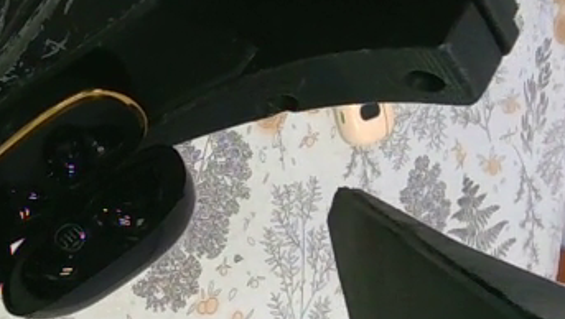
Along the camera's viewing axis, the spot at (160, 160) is 15.3 centimeters out.
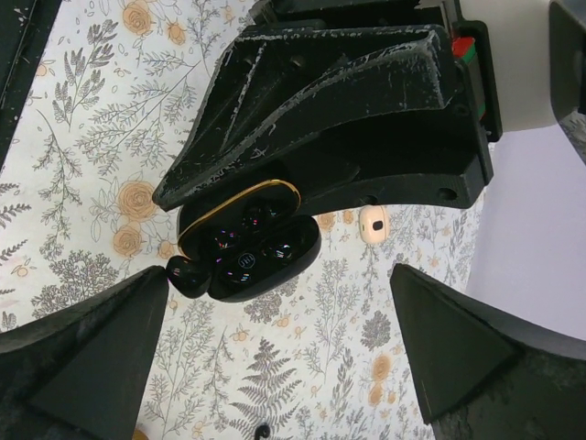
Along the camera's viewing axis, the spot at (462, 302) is 10.2 centimeters out.
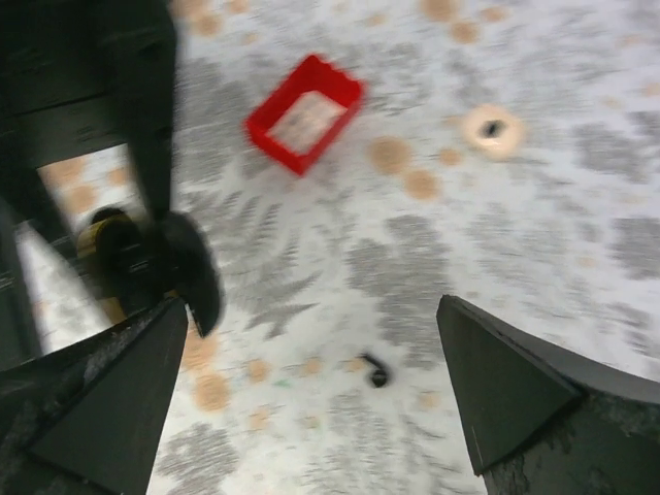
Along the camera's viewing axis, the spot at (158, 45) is 12.3 centimeters out.
